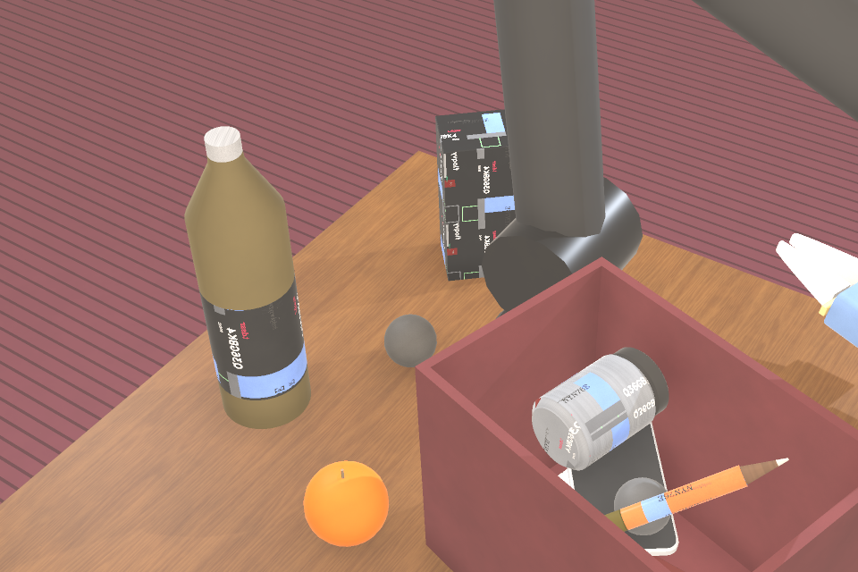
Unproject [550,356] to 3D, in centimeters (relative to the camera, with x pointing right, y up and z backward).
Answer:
(10.3, -5.9, -107.9)

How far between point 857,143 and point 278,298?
2.205 metres

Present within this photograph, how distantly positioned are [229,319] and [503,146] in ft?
1.105

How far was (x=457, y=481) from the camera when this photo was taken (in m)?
1.009

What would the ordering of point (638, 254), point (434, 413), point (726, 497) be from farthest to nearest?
point (638, 254) > point (726, 497) > point (434, 413)

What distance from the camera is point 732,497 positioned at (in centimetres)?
105.6

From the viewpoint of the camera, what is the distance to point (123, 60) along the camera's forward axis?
3410mm

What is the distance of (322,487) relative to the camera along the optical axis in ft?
3.579

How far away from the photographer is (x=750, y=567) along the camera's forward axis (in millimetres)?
1081

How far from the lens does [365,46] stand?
11.216 feet

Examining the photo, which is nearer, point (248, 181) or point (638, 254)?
point (248, 181)

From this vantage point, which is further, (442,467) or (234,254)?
(234,254)

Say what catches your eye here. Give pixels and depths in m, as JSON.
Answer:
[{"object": "ball", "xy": [410, 340], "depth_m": 1.254}, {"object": "bottle", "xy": [248, 287], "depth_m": 1.115}]

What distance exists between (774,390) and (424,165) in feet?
2.278

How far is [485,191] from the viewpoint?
1314mm

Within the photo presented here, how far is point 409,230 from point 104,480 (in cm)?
46.0

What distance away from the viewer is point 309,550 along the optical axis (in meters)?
1.122

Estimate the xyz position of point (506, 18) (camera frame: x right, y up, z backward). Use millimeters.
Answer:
(62, 215, -1022)
